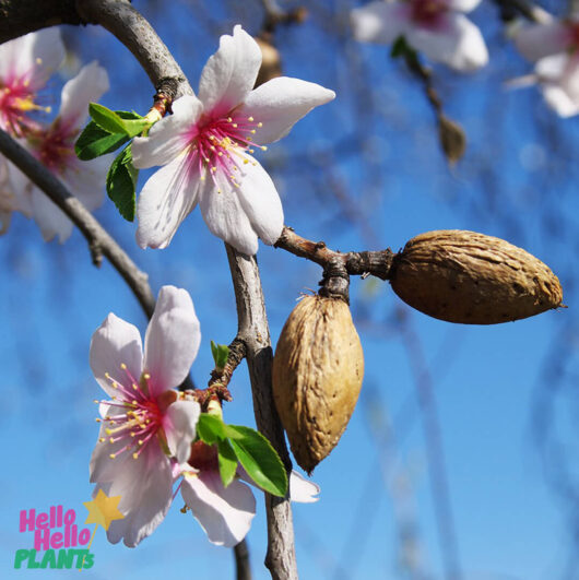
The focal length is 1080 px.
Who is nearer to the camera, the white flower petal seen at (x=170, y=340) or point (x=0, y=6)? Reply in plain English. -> The white flower petal seen at (x=170, y=340) is closer to the camera.
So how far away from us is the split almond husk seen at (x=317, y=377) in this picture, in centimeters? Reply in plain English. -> Close to 19.0 centimetres.
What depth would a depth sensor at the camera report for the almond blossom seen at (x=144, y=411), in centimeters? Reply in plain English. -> The depth is 20.8 centimetres.
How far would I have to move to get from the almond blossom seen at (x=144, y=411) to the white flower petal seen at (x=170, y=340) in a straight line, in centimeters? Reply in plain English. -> It comes to 1.6 centimetres.
